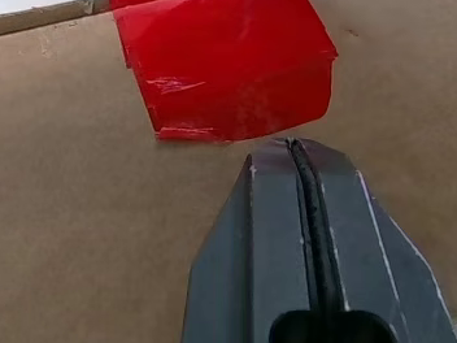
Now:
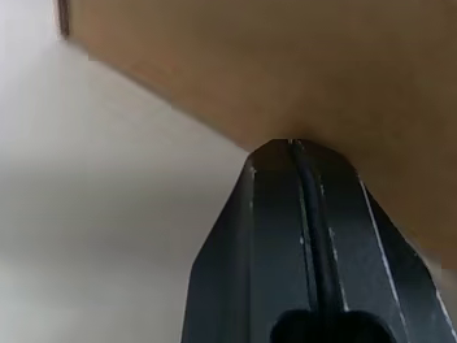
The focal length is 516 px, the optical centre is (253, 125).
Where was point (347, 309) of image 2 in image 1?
on the gripper
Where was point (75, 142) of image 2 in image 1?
out of view
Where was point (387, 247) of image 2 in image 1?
on the gripper
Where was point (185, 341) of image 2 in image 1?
on the gripper
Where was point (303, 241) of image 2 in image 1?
on the gripper
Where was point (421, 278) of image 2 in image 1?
on the gripper
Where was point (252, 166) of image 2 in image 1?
on the gripper
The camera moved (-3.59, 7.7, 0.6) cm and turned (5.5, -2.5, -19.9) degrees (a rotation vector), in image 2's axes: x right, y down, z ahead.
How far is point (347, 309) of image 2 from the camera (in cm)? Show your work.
Same point in image 1: it moves with the camera, so can't triangulate
Estimated depth ≈ 5.6 cm
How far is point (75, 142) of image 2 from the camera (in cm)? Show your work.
Same point in image 1: out of view, so can't triangulate
Estimated depth ≈ 10.8 cm
